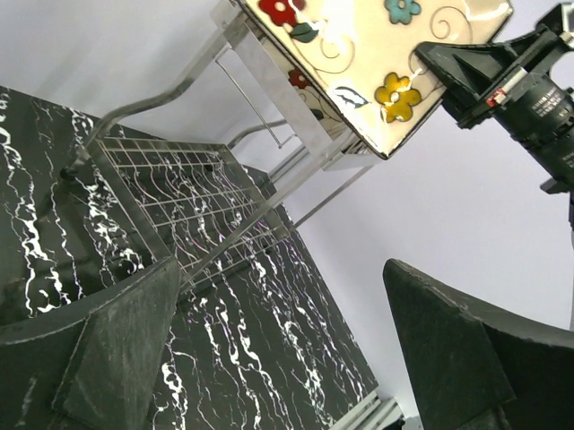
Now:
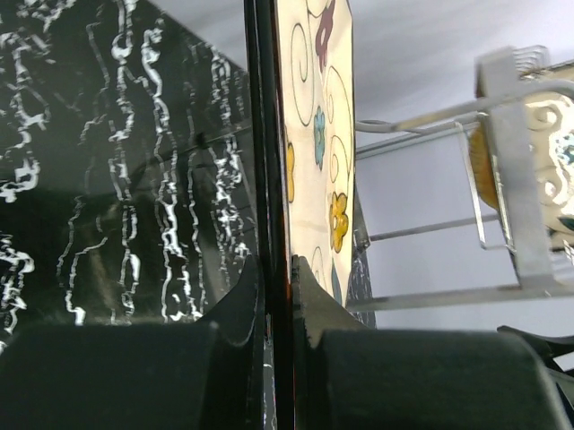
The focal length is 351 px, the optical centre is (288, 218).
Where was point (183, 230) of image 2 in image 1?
[48, 240]
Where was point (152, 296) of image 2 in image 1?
[11, 291]
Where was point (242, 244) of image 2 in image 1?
[129, 249]
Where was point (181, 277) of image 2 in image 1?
[49, 276]
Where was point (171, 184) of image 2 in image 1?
[30, 205]
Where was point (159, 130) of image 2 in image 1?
[11, 167]
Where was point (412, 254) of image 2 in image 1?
[350, 239]
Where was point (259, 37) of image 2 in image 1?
moved
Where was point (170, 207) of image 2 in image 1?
[30, 222]
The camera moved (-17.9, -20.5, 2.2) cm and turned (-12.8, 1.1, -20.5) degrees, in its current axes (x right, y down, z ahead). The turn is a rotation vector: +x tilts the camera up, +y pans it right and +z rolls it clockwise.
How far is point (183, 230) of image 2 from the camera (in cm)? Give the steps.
Match in image 1: (48, 240)
Lens distortion: small
Corrected for the turn = (48, 240) rotated by (12.8, -1.1, 20.5) degrees = (51, 70)
Parallax in y = 70 − 230 = -160 px
Pixels from centre = 70 − 218 = -148 px
Depth = (focal length × move down − pixels from centre × move ahead) ÷ parallax = (351 × (-20.5) − (-148) × 2.2) ÷ (-160) = (-7195.5 − (-325.6)) ÷ (-160) = -6869.9 ÷ (-160) = 42.9 cm
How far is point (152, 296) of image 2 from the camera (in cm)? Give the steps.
Match in image 1: (11, 291)
Lens distortion: small
Corrected for the turn = (11, 291) rotated by (12.8, -1.1, 20.5) degrees = (3, 109)
Parallax in y = 109 − 296 = -187 px
Pixels from centre = 109 − 218 = -109 px
Depth = (focal length × move down − pixels from centre × move ahead) ÷ parallax = (351 × (-20.5) − (-109) × 2.2) ÷ (-187) = (-7195.5 − (-239.8)) ÷ (-187) = -6955.7 ÷ (-187) = 37.2 cm
